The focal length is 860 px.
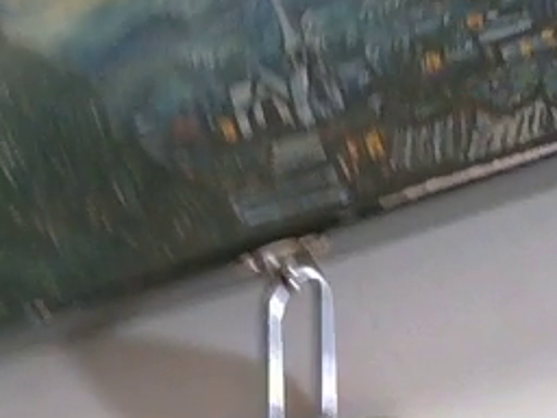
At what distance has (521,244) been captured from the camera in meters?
0.273

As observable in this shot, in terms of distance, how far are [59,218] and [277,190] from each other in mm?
49

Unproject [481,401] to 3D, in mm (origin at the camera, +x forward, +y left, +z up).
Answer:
(265, -59, -56)

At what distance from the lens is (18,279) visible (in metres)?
0.185

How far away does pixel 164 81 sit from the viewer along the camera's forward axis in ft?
0.635

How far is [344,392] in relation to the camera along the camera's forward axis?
0.265m

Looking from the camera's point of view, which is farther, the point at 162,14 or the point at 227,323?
the point at 227,323

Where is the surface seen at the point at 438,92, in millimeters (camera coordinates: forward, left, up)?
(193, -35, 26)

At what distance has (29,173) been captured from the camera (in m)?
0.190

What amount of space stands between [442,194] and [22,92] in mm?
97

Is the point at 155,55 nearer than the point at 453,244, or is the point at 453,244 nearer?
the point at 155,55

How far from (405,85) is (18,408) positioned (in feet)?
0.517

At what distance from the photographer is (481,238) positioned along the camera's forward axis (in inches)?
10.76

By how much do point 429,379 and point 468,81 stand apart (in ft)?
0.350

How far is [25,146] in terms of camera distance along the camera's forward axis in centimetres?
19.1

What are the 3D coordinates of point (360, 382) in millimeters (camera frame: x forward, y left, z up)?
(266, -24, -51)

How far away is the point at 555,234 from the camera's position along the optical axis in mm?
273

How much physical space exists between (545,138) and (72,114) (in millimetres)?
104

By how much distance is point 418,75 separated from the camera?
0.636 ft

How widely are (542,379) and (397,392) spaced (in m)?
0.042
